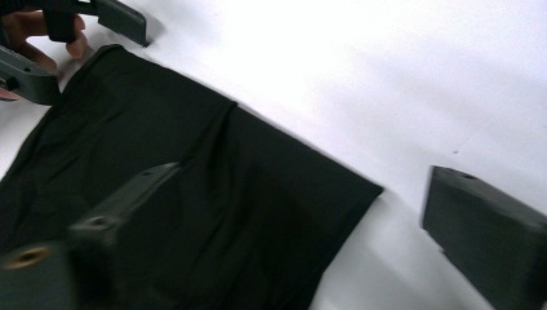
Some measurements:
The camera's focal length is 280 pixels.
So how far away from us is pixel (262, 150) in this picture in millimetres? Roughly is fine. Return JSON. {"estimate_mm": 145}
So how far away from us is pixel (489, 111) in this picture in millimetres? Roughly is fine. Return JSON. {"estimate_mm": 113}
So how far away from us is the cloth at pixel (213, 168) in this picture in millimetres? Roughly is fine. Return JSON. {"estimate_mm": 151}
